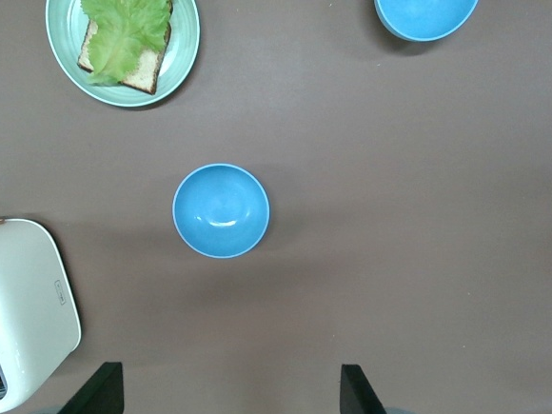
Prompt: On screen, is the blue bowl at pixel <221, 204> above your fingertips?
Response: yes

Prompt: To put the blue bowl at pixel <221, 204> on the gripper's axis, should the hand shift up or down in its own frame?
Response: up

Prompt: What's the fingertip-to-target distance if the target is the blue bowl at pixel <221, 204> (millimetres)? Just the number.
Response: 401

